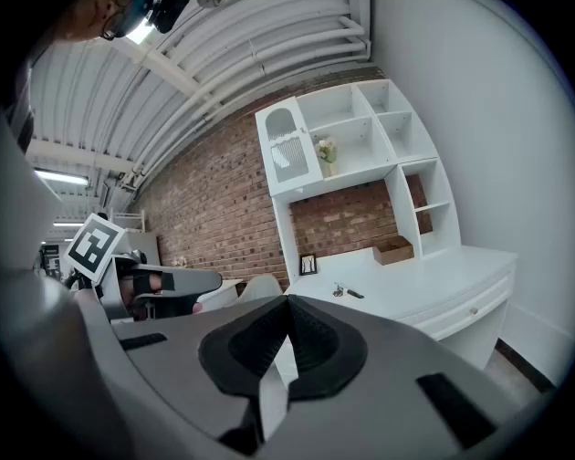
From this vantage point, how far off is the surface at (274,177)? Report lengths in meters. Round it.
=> 0.76 meters
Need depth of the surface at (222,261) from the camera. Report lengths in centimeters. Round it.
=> 130 centimeters
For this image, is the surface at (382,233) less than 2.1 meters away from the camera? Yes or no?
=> yes
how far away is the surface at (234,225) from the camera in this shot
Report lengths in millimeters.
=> 1248 millimeters
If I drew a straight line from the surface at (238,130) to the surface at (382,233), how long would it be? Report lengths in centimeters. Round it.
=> 168 centimeters
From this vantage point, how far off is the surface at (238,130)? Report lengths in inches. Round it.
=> 49 inches
